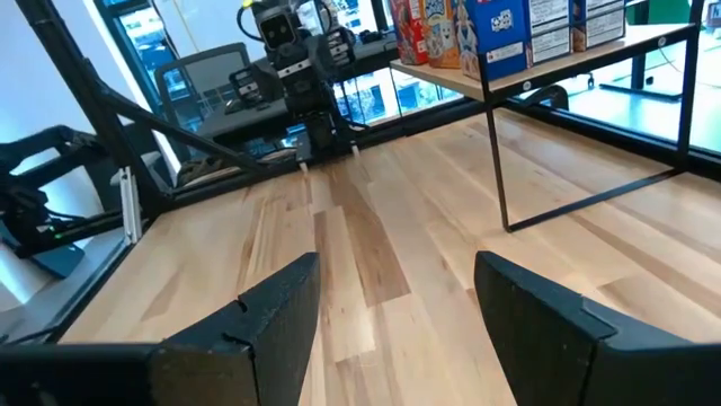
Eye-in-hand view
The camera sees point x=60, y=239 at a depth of 72.7 centimeters.
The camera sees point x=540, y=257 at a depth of 33.4 centimeters.
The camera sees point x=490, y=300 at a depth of 9.4 centimeters.
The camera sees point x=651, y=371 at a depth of 4.7 centimeters.
